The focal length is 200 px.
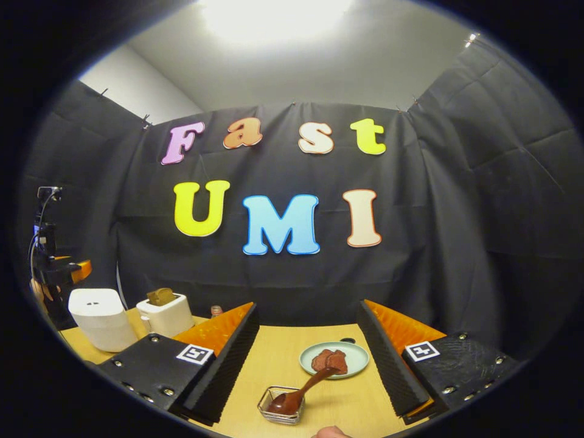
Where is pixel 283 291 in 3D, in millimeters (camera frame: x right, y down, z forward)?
(-40, 358, 804)

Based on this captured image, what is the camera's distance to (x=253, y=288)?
816mm

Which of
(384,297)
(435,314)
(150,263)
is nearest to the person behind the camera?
(435,314)

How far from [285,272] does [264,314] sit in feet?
0.834

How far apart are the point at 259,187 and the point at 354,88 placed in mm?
1842

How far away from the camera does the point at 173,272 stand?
33.06 inches

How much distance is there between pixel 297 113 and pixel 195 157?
2.094ft

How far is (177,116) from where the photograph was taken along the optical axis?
1.809m

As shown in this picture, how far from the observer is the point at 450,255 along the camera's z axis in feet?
1.867

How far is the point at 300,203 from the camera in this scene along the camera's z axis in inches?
34.19

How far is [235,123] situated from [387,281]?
48.36 inches

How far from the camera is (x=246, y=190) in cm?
90.0

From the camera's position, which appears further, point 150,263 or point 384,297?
point 150,263

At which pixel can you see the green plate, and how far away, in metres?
(358, 359), 0.391 metres

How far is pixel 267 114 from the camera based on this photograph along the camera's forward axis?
980mm

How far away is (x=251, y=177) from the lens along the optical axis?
2.984ft

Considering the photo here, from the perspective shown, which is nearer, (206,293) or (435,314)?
(435,314)

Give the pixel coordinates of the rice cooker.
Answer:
(101, 319)

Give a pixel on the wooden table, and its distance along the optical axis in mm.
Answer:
(281, 364), 416 mm

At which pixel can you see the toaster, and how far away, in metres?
(166, 314), 0.478 metres

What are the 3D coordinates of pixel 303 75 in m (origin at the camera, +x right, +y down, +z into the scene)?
(0.079, -1.744, 1.543)
